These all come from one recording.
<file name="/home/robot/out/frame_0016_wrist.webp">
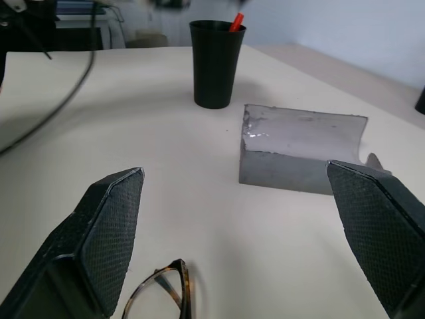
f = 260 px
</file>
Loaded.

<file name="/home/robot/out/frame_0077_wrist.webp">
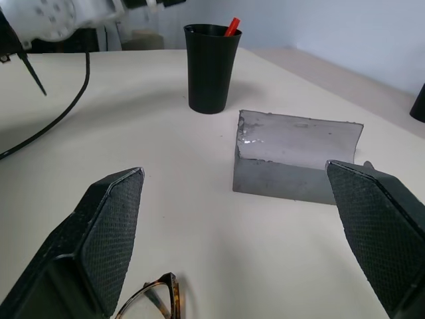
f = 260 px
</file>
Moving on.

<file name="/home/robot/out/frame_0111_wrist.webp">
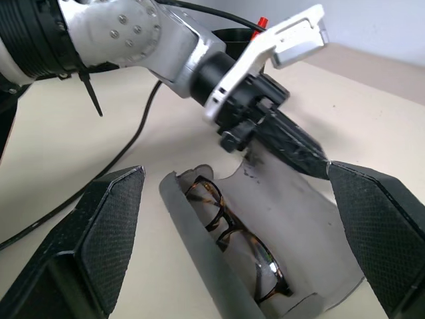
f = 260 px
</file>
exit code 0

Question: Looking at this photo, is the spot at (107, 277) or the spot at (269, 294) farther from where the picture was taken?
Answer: spot at (269, 294)

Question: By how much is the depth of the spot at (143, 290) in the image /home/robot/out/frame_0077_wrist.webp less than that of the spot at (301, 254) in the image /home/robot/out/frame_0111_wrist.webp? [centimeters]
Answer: 2.8

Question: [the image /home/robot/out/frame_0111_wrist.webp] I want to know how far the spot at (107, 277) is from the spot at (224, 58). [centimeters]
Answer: 19.2

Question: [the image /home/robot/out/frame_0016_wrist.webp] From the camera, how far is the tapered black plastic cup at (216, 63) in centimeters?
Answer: 36.2

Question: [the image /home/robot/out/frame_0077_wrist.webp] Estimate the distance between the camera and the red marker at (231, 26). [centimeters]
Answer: 37.9

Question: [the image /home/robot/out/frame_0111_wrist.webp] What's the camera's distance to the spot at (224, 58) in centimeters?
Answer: 21.7

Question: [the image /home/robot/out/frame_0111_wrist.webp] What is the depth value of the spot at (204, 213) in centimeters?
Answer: 23.7

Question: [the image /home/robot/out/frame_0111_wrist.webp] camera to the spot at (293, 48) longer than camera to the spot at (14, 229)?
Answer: No.

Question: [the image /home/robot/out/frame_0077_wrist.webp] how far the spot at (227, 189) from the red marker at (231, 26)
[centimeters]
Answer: 24.8

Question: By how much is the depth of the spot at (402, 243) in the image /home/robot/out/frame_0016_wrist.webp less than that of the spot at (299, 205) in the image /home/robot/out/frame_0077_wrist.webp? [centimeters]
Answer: 19.6

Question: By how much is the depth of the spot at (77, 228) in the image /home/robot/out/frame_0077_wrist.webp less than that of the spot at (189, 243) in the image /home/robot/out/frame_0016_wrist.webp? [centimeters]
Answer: 14.8

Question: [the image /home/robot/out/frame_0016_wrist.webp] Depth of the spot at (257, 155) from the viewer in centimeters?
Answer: 25.7

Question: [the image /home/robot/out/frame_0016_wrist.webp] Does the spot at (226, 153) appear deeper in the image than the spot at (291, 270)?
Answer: Yes.

